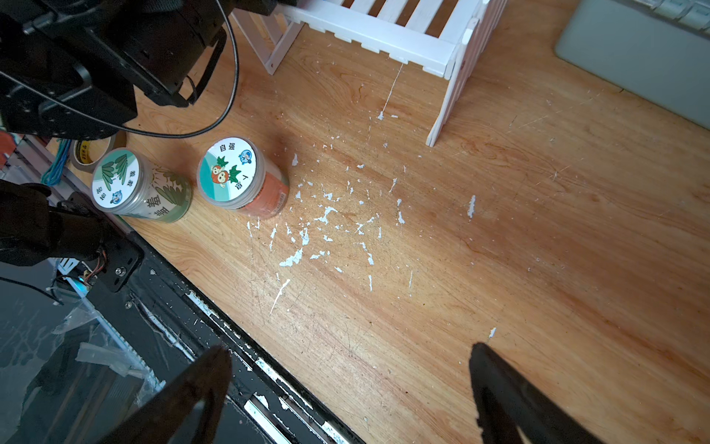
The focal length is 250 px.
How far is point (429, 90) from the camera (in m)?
0.359
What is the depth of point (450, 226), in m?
0.317
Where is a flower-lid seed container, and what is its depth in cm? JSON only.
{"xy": [137, 188], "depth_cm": 31.8}
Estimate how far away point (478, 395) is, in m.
0.092
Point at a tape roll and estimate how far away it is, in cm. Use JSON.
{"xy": [85, 154], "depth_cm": 45.6}
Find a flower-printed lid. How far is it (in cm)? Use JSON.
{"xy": [227, 168], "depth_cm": 29.5}
